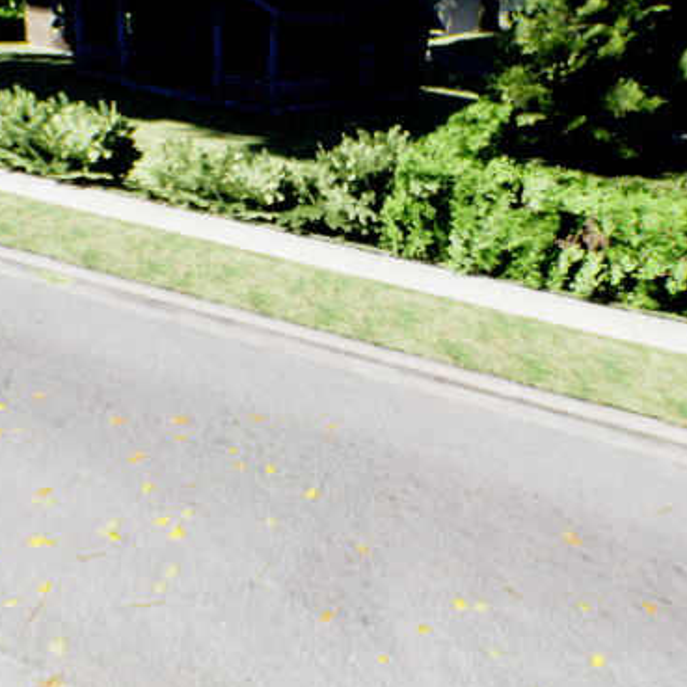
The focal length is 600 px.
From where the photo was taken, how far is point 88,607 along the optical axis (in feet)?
13.5

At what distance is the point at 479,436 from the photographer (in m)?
6.20

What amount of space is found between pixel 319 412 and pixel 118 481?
2026 millimetres

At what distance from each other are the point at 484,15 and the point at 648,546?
68338 mm

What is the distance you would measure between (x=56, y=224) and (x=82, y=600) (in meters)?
7.11

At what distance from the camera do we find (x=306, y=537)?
190 inches

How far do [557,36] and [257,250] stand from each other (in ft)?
41.9

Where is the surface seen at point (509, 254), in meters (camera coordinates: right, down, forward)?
(2.69, -1.49, 9.55)

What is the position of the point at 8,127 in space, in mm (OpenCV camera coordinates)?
(-6715, -4361, 11532)

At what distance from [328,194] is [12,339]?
217 inches

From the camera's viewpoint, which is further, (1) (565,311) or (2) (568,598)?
(1) (565,311)

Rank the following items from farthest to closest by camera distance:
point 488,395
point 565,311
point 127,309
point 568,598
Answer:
point 565,311
point 127,309
point 488,395
point 568,598

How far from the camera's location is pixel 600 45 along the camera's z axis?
1708 centimetres

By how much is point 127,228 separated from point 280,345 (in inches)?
165

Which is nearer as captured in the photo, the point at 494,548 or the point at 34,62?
the point at 494,548

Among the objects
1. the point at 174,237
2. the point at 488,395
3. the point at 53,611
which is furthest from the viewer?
the point at 174,237

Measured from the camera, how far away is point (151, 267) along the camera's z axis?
8524 millimetres

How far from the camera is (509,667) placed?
13.5 ft

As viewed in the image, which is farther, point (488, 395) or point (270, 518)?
point (488, 395)

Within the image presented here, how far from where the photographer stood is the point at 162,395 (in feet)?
20.2

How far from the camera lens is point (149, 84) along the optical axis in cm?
2443

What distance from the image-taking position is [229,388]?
6.40 meters

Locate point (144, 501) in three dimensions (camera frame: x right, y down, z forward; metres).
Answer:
(-1.59, 1.23, 4.92)
